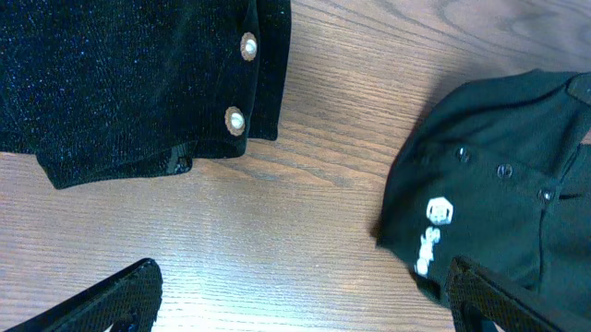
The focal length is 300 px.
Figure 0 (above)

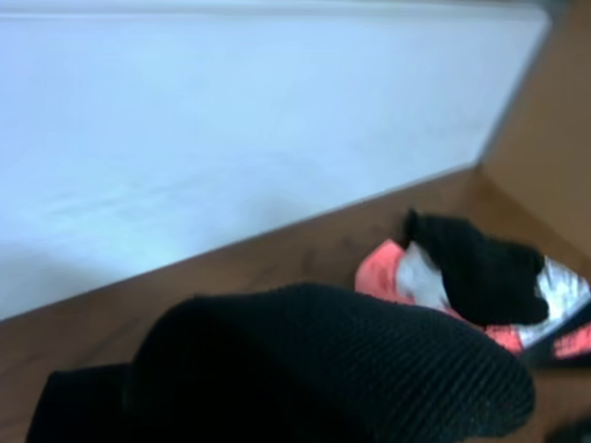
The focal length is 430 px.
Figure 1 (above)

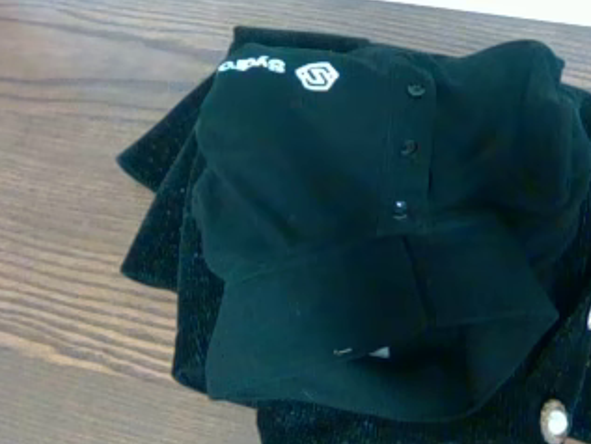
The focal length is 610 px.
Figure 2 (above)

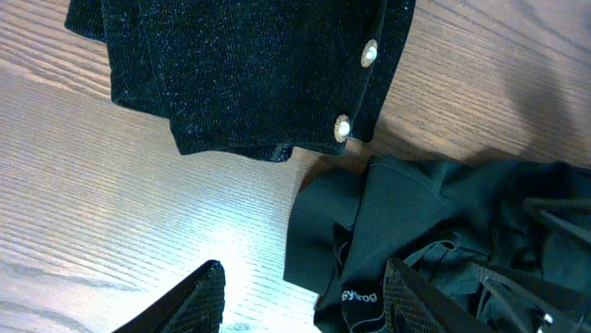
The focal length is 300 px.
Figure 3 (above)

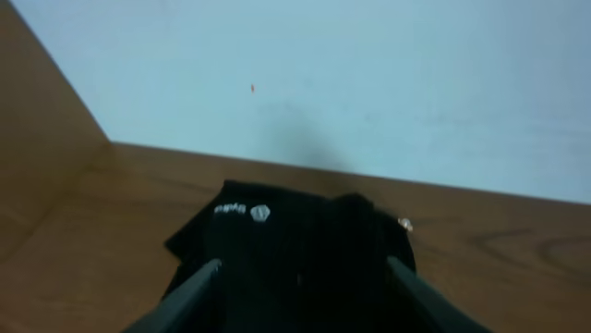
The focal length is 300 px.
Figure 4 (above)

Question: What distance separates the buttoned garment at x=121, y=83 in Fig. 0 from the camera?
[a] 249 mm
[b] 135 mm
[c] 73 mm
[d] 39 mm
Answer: a

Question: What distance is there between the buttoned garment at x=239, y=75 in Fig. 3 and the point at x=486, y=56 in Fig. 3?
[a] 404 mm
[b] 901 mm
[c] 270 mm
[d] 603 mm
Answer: c

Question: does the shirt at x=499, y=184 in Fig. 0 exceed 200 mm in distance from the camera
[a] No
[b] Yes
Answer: b

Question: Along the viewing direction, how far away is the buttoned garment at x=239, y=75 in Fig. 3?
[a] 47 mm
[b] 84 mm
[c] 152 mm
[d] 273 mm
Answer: d

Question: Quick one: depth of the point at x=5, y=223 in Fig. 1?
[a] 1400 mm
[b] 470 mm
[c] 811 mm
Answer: b

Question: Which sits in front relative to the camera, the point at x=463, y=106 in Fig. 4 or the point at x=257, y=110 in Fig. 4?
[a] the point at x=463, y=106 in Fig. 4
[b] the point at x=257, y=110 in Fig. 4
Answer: a

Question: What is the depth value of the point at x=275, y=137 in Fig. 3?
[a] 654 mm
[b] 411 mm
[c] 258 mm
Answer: c

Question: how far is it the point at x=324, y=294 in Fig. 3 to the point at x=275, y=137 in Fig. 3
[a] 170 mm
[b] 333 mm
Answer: a

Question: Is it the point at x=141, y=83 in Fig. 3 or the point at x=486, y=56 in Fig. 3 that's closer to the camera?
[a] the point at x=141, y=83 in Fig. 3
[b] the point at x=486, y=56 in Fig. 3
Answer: a

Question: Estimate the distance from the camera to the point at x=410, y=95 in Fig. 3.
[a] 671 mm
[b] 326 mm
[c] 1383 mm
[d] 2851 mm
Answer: b

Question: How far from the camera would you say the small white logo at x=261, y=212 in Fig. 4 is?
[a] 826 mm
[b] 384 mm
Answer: b

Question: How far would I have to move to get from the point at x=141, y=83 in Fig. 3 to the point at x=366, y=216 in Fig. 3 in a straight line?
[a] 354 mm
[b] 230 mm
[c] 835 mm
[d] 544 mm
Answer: b

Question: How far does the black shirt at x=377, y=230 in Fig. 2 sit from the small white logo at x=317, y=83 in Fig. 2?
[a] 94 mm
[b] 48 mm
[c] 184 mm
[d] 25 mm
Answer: a

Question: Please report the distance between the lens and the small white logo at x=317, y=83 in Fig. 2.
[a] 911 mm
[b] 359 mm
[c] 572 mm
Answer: b

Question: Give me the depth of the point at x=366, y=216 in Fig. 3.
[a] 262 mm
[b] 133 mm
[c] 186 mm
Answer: a

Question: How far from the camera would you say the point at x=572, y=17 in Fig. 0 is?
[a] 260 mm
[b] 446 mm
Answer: b

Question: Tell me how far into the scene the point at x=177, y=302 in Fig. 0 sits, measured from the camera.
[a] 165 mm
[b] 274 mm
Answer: b

